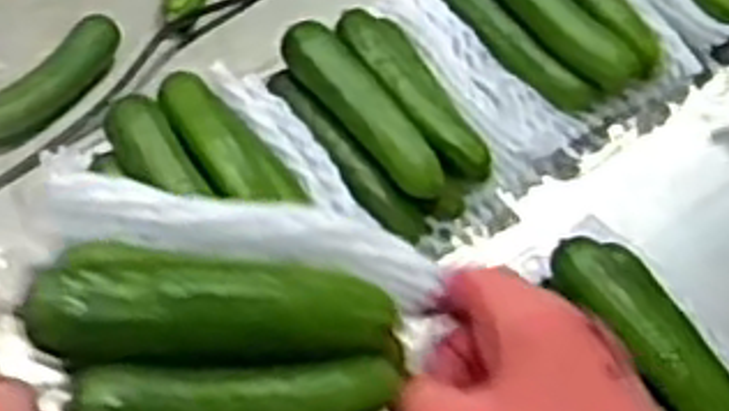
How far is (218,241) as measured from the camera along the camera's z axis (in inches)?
19.52

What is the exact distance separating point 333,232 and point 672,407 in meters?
0.283

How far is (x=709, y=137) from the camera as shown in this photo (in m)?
0.895

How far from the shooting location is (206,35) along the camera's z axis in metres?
0.851

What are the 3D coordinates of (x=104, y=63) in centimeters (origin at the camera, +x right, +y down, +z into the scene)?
(-16.2, -8.9, 81.3)

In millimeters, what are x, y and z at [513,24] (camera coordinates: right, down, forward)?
(91, -113, 844)

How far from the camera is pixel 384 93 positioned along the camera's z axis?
772mm

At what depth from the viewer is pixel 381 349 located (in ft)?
1.628

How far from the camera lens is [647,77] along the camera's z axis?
0.864 meters

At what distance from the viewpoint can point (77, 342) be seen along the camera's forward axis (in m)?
0.449

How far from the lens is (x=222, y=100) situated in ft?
2.532

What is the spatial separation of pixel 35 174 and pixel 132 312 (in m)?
0.322

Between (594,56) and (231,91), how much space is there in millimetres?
220

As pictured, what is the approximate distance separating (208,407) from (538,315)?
127mm

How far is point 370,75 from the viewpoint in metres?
0.777

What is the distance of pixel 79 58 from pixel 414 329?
35.1 centimetres

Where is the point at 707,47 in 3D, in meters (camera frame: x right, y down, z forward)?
(0.217, -0.102, 0.885)

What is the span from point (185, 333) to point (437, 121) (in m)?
0.353
